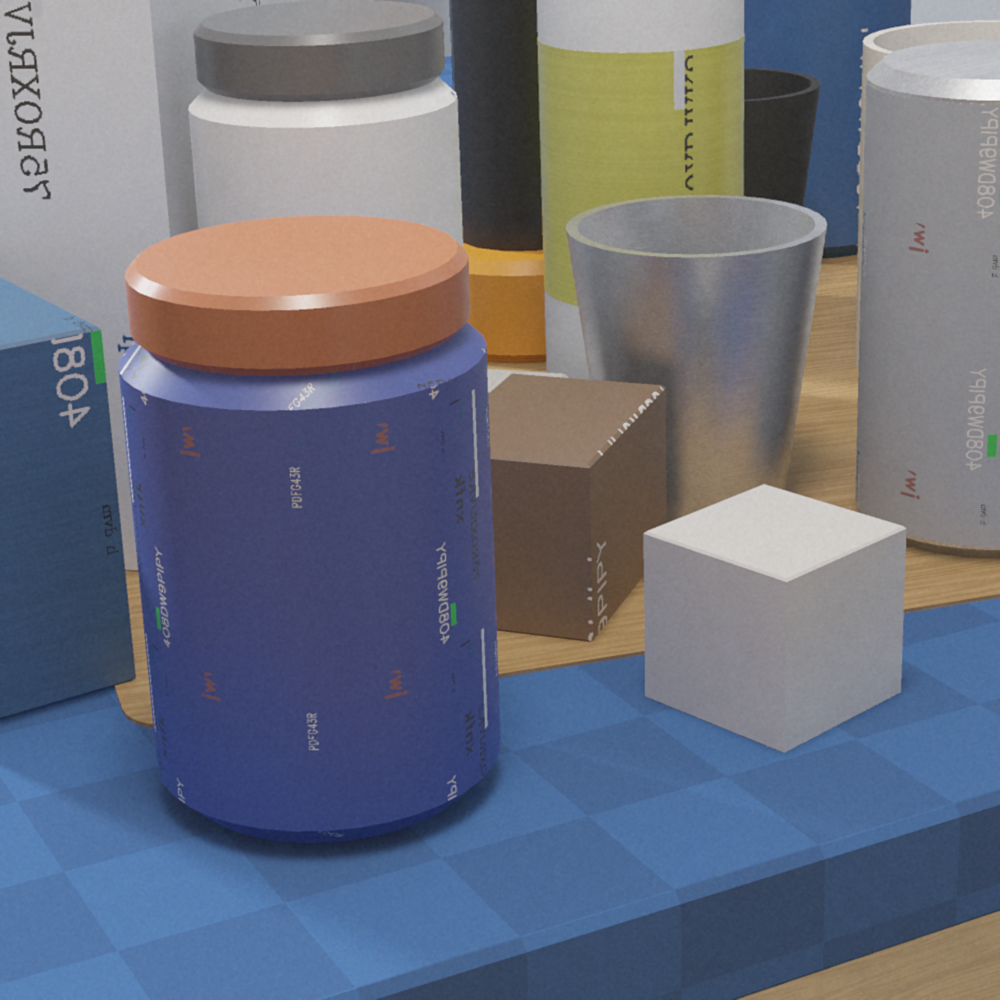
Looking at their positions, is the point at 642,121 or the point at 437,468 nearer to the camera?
the point at 437,468

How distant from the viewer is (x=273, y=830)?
0.43 m

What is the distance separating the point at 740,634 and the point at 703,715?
25 mm

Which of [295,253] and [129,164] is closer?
[295,253]

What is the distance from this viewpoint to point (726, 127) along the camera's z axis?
0.64 m

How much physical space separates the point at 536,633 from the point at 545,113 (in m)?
0.18

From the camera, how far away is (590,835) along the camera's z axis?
44.2cm

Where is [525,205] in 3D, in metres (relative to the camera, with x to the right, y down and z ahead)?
(0.008, -0.097, 0.731)

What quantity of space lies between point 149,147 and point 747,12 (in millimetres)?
351

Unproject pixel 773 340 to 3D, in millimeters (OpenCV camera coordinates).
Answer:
(70, -41, 571)

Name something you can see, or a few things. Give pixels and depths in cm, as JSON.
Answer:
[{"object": "cup", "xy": [704, 327], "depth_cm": 56.3}, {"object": "box", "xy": [572, 498], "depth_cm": 51.4}]

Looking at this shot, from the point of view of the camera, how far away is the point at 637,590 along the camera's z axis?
55.5cm

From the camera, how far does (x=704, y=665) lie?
1.583 ft

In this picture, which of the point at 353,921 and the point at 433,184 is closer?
the point at 353,921

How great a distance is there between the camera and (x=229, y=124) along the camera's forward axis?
0.51 m

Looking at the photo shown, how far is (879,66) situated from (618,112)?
9.5 centimetres

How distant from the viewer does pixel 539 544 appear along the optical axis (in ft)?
1.71

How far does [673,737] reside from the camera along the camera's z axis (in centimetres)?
48.1
